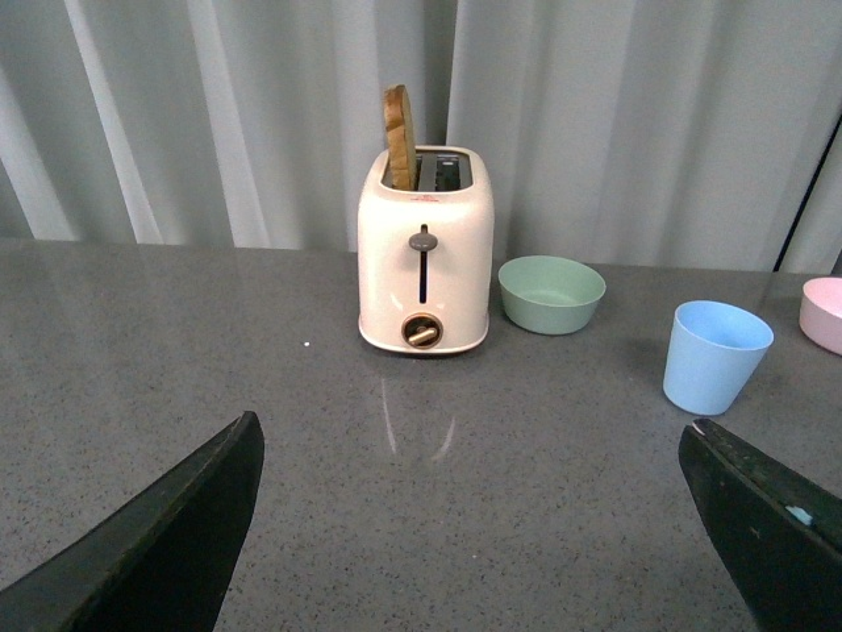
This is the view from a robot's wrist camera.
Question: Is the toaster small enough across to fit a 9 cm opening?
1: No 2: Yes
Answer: 1

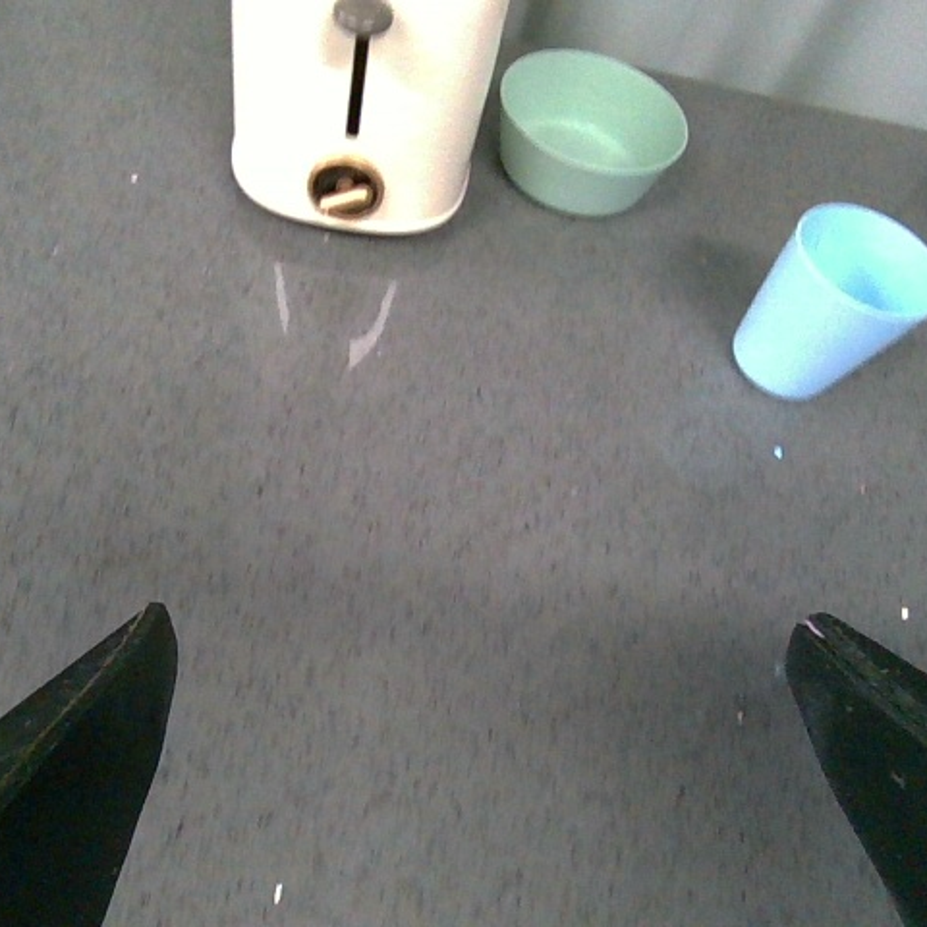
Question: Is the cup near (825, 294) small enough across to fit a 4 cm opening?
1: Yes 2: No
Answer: 2

